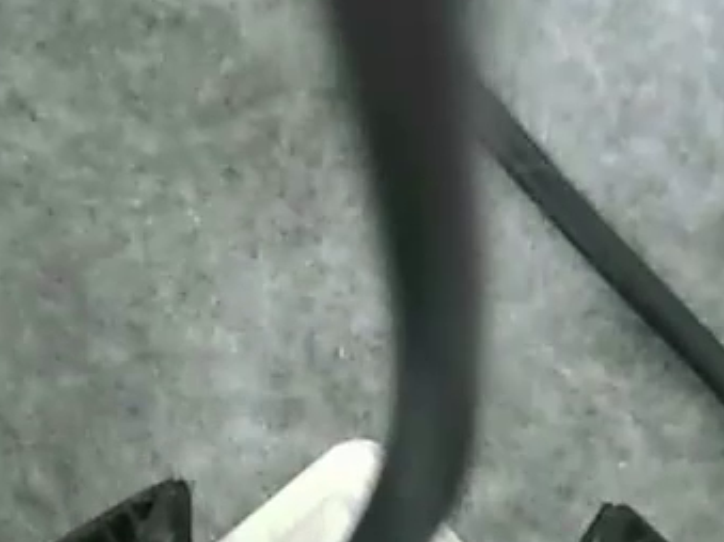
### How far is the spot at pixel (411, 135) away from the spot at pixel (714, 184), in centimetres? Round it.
around 4 cm

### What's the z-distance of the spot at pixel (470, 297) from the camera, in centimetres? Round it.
around 14 cm

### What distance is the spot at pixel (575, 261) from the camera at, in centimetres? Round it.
around 14 cm

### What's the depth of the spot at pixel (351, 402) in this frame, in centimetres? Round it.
around 14 cm

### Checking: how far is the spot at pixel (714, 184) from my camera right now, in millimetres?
around 137 mm

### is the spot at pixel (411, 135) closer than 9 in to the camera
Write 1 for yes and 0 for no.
1

